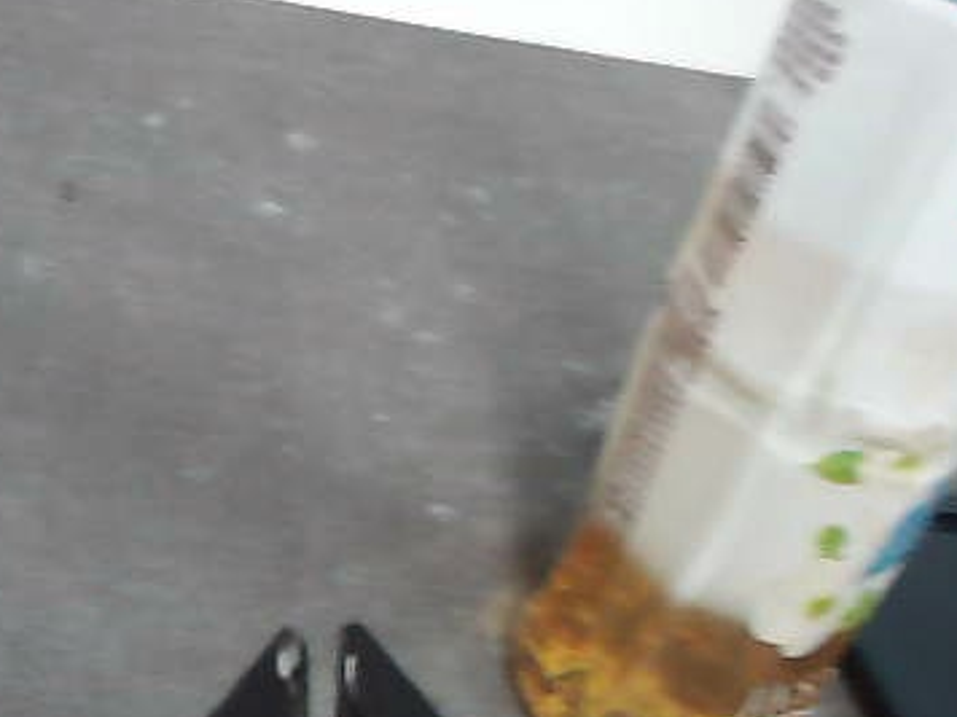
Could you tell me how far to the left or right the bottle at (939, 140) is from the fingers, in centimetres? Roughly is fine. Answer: 9 centimetres to the right.
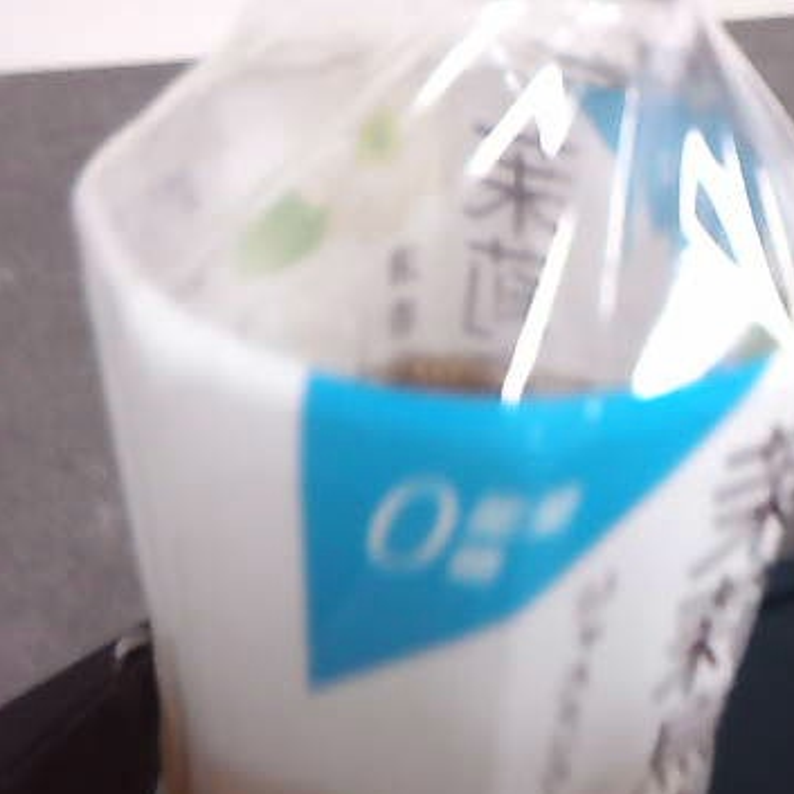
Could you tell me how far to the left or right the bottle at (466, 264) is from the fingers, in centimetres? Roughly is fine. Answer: 1 centimetre to the left.
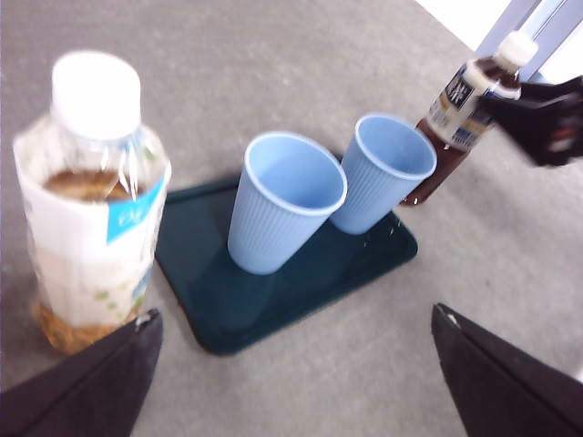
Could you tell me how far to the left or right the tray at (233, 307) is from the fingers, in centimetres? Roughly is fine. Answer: 6 centimetres to the left.
